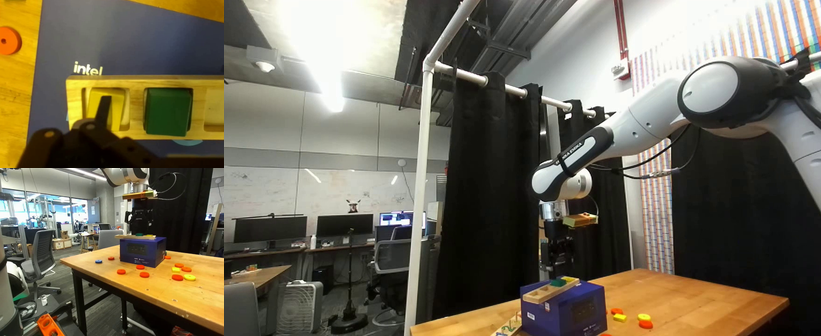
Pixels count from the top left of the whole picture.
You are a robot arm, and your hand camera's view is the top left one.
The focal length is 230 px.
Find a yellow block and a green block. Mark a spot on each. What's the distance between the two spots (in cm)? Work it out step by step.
Yellow block: at (119, 101), depth ≈ 18.2 cm
Green block: at (168, 112), depth ≈ 17.6 cm
Difference in the image plane ≈ 3.9 cm
Depth difference = 18.2 - 17.6 = 0.6 cm
Straight-line distance = √(difference in the image plane² + depth difference²) = √(3.9² + 0.6²) = 3.9 cm
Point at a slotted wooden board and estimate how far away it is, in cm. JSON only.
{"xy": [136, 107], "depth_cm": 18.9}
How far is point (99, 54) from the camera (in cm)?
18.9
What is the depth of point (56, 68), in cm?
19.3
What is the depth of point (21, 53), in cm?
31.4
